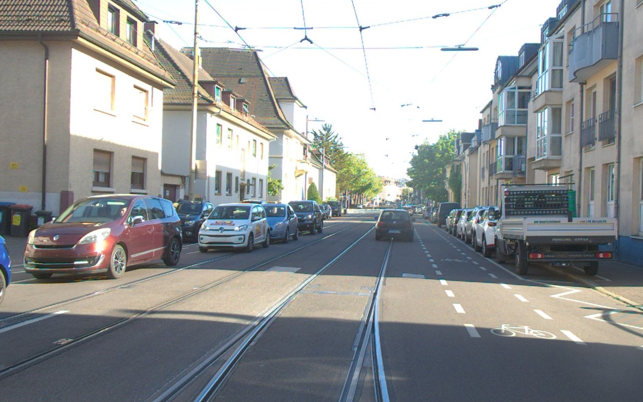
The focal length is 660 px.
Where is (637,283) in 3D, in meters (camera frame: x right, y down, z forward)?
(7.07, 1.76, 14.68)

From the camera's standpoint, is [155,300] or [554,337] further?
[155,300]

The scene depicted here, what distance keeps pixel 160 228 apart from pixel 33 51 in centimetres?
1247

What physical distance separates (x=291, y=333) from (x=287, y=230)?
17.4 meters

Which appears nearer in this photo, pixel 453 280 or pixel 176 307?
pixel 176 307

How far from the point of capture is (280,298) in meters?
10.8

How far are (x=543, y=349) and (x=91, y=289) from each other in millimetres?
7532

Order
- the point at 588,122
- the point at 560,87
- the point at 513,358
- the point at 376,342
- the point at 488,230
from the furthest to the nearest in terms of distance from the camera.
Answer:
the point at 560,87
the point at 588,122
the point at 488,230
the point at 376,342
the point at 513,358

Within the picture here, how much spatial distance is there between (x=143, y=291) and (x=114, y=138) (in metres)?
17.2

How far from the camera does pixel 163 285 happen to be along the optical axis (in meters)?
12.0

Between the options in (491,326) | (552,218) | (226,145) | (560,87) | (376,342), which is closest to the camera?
(376,342)

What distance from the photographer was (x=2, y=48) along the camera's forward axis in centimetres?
2393

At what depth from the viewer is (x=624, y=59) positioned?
65.9 feet

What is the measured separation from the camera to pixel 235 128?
153ft

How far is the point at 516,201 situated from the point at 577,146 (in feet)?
22.4

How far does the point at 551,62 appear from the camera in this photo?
27.9m

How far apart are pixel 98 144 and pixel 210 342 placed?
66.1 ft

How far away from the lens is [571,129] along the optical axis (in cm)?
2703

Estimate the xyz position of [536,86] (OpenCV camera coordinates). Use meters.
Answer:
(11.44, -5.81, 35.03)

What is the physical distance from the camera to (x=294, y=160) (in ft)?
230

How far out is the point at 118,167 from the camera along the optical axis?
2751 cm

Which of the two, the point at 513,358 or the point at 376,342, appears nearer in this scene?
the point at 513,358

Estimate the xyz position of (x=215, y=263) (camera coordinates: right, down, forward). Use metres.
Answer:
(-2.67, 1.49, 16.85)
